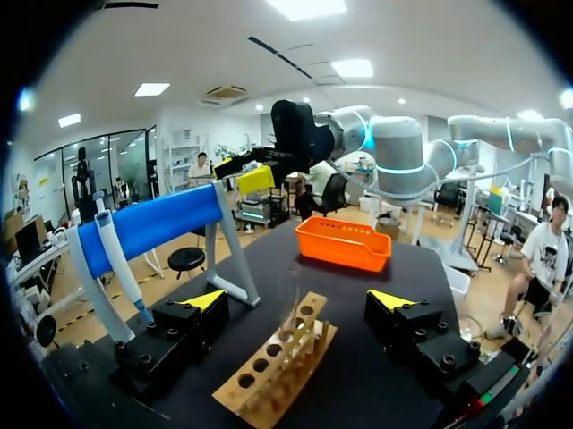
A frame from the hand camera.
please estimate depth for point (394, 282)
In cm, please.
46 cm
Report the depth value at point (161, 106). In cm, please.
306 cm
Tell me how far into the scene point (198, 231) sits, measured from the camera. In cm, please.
140 cm
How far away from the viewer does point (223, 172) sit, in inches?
11 in
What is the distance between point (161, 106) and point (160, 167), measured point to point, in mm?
1564 mm
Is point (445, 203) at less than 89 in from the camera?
Nope
